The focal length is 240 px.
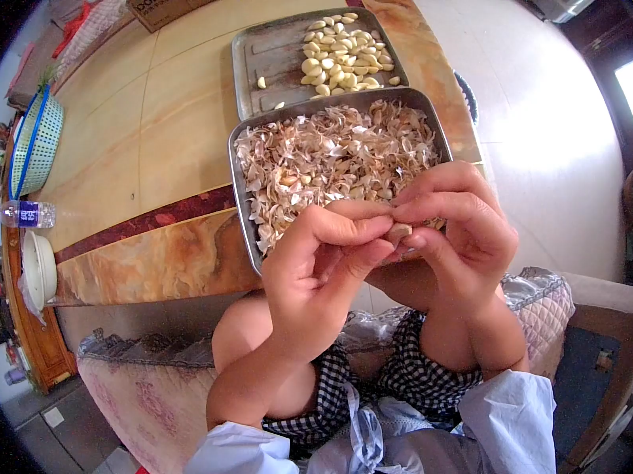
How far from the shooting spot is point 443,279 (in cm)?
12.6

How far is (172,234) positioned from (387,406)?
436 mm

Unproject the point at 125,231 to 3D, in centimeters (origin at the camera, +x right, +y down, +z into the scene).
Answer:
(-32.0, -0.8, 31.5)

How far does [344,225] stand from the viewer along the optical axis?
0.363ft

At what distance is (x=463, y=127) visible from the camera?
0.285 meters

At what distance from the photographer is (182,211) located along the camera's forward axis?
0.311 m

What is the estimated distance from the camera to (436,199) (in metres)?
0.105

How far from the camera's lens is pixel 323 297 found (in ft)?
0.415

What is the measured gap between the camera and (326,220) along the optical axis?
0.363 ft

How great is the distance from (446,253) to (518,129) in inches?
42.47

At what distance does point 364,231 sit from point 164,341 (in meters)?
0.744

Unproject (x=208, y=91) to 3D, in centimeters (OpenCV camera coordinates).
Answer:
(-17.5, -22.8, 30.7)

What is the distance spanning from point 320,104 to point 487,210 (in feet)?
0.779

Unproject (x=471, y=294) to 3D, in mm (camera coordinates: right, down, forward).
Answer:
(97, 36, 127)

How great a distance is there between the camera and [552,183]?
2.247 feet

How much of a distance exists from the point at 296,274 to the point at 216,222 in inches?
9.03

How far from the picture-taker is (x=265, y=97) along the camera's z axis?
0.296 metres

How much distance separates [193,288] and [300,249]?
27.4 centimetres
